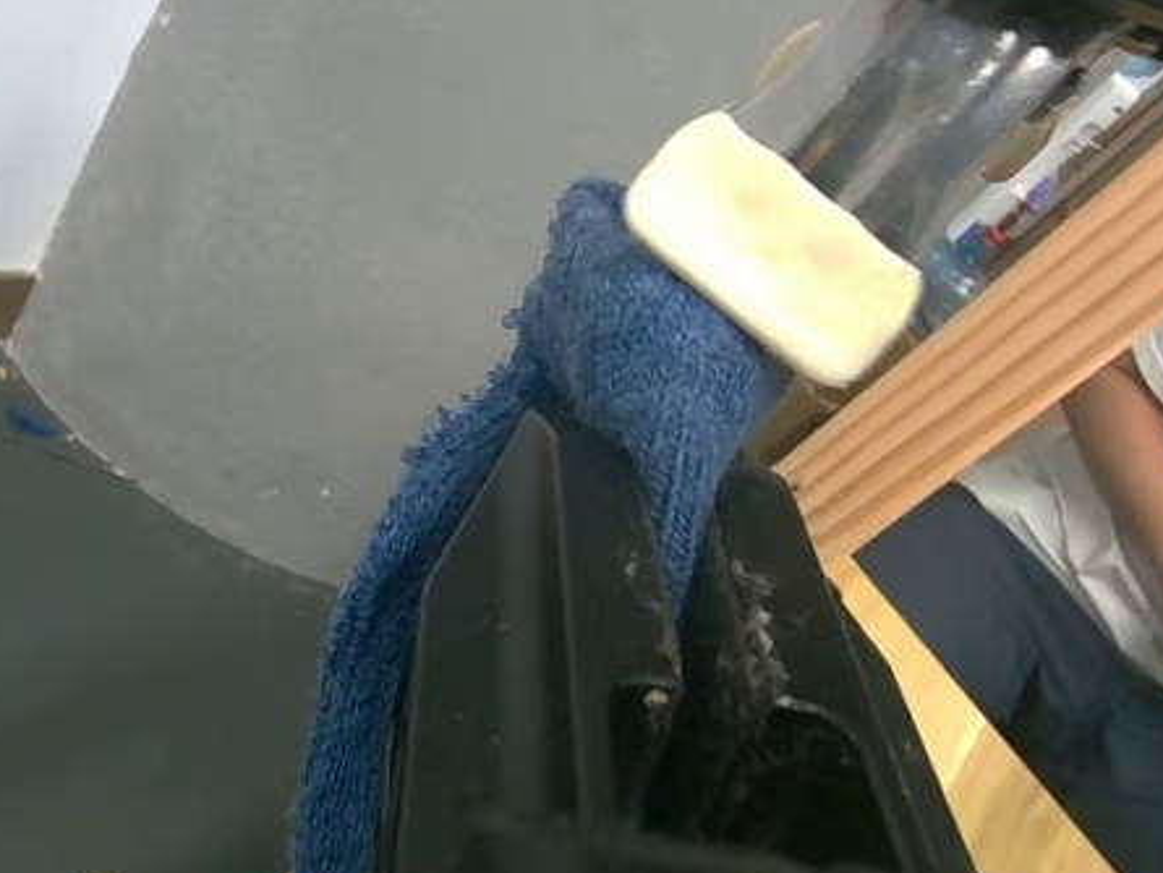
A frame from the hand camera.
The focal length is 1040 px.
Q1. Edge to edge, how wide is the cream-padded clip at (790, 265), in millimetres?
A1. 11

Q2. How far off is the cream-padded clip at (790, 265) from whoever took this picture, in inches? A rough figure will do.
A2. 3

